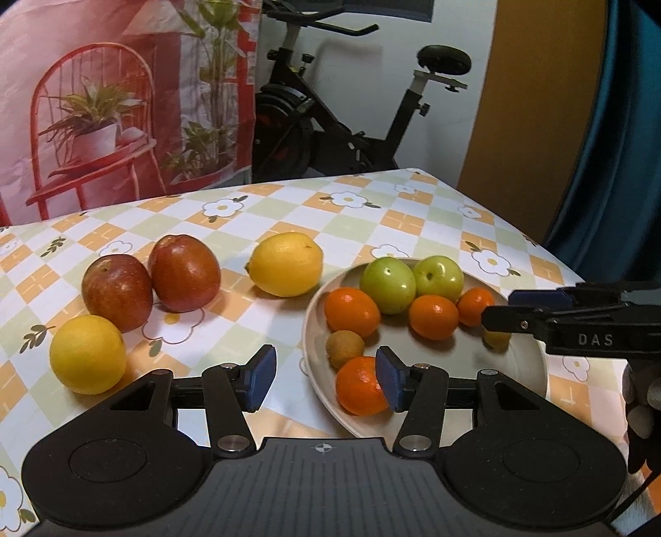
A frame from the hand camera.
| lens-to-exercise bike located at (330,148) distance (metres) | 1.226 |
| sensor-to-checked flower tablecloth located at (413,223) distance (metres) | 0.405 |
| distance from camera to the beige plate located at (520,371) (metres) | 0.210 |
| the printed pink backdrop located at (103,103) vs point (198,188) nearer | printed pink backdrop located at (103,103) |
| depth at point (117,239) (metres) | 0.320 |
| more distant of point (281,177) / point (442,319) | point (281,177) |
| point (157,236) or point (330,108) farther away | point (330,108) |
